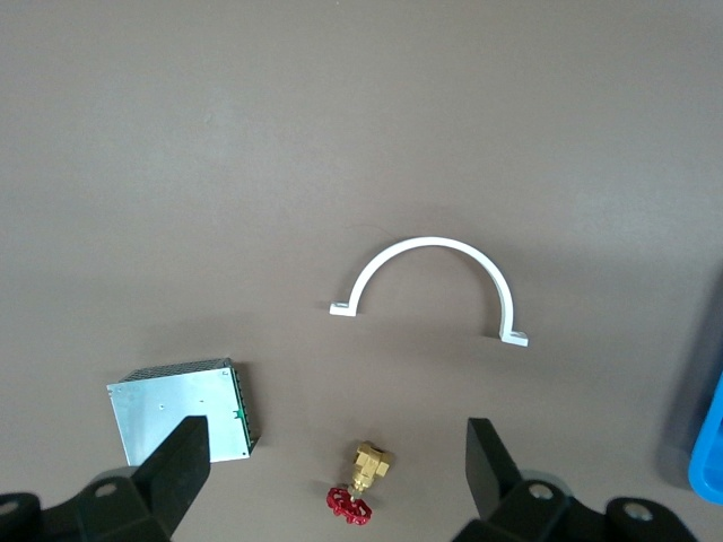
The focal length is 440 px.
**Question:** Say how far the tool tip is from the grey box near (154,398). Use centimetres. Leave out the unit.
**Answer:** 34.3

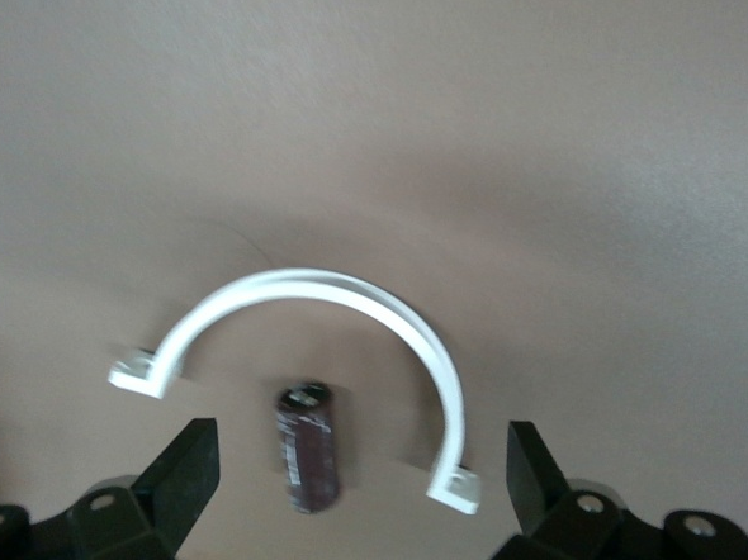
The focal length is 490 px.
**Question:** Say how far the tool tip is from the dark brown electrolytic capacitor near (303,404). Use centimetres. Leave out the unit.
**Answer:** 9.2

